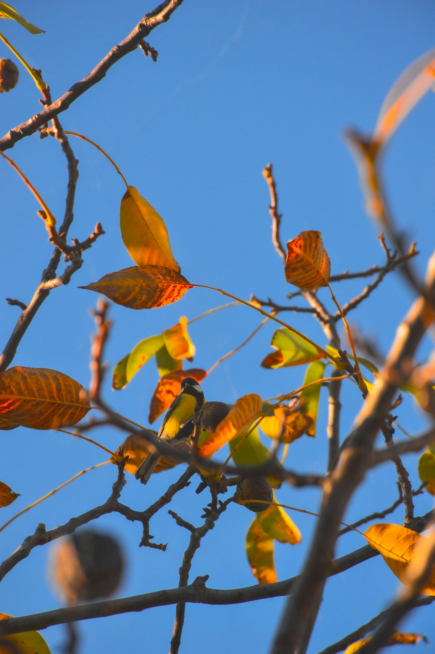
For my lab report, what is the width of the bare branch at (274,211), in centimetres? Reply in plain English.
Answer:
Approximately 1.0cm.
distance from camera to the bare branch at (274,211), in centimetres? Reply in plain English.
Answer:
That's 93.7cm.
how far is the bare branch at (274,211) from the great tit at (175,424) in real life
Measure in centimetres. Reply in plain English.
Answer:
28.1cm or so.
